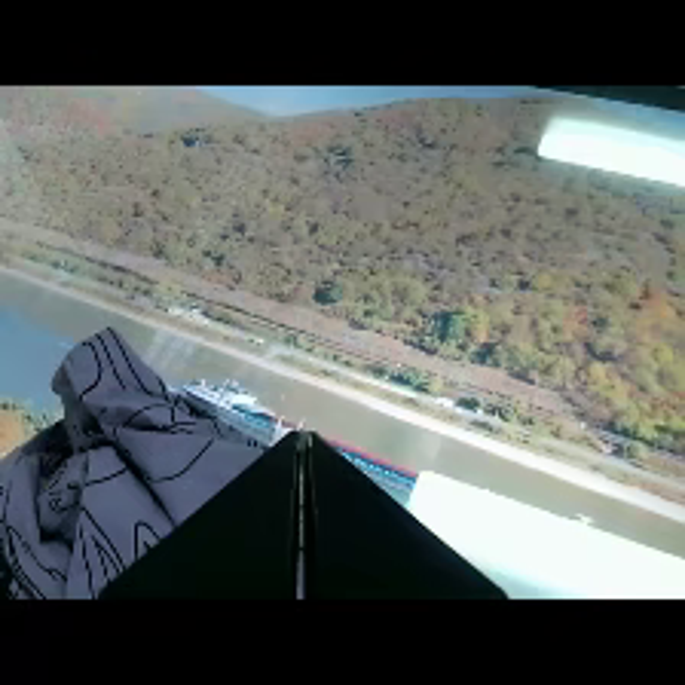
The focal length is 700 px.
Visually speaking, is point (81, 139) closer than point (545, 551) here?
No

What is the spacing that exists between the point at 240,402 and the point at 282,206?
266 millimetres

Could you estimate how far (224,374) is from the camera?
69.9 centimetres

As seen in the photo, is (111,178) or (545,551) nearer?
(545,551)

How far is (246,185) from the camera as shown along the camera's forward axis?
843 millimetres

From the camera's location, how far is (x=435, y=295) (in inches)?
28.42

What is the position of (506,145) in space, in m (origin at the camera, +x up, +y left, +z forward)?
(0.276, -0.247, 0.828)

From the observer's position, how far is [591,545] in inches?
22.30

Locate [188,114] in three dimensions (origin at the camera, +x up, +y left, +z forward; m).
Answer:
(0.350, 0.144, 0.928)

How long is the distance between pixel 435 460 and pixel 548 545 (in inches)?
4.55

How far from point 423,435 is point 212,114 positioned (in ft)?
1.774

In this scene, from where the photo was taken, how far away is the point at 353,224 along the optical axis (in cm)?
78.8

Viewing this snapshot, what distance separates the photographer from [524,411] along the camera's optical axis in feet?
2.095

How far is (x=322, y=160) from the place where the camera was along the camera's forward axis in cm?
85.1

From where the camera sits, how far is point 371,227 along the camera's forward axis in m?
0.783

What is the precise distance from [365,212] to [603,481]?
0.388m

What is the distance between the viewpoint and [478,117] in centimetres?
86.0

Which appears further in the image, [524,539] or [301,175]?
[301,175]

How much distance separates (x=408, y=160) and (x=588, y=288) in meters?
0.267

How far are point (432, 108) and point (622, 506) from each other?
543mm

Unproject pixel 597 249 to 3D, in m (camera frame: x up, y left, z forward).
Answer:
(0.135, -0.312, 0.729)
